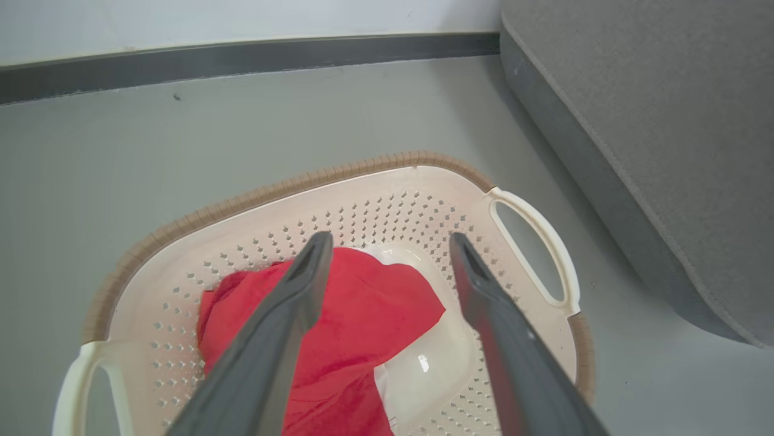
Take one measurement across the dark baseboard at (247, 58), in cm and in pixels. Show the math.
True size ≈ 4.3 cm
Edges: (246, 42), (249, 73)
Apparent size = sqrt((249 - 246)^2 + (73 - 42)^2) = 31 px
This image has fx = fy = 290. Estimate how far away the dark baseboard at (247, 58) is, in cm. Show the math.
Depth = focal length * true size / apparent size = 290 * 4.3 / 31 = 40.2 cm
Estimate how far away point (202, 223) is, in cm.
19.3
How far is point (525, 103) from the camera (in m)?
0.466
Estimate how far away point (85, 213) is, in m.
0.313
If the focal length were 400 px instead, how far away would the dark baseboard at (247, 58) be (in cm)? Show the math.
Depth = focal length * true size / apparent size = 400 * 4.3 / 31 = 55.5 cm
